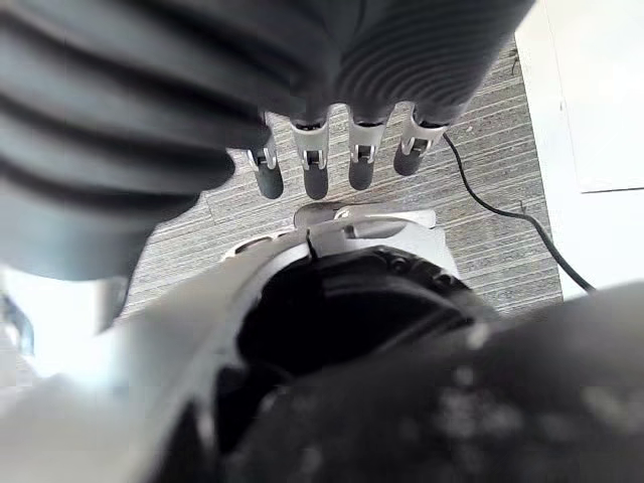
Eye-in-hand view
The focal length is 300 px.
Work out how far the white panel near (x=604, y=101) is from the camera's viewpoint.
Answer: 422 mm.
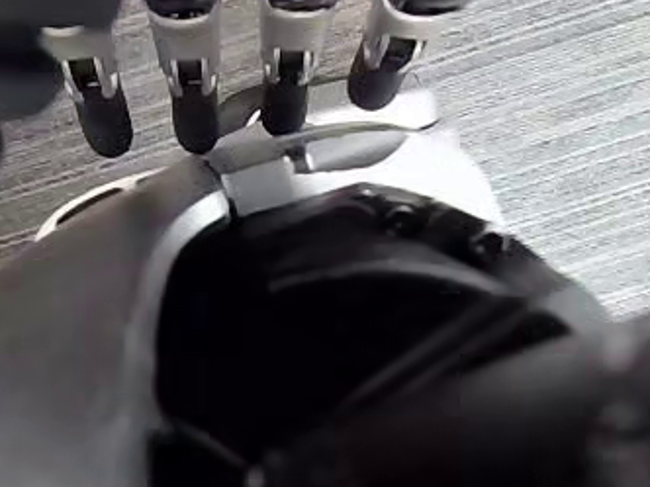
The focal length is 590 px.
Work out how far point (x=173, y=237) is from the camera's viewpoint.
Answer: 76 mm.
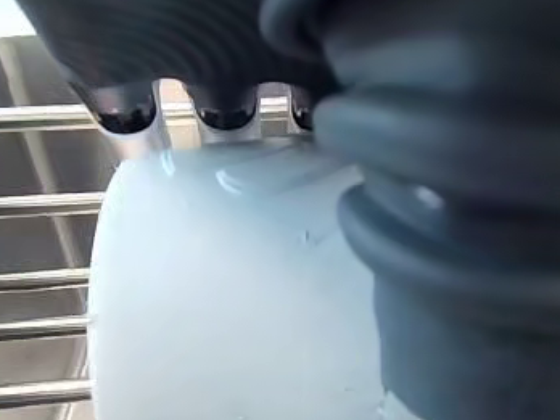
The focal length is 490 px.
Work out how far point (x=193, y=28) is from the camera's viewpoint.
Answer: 74 mm.
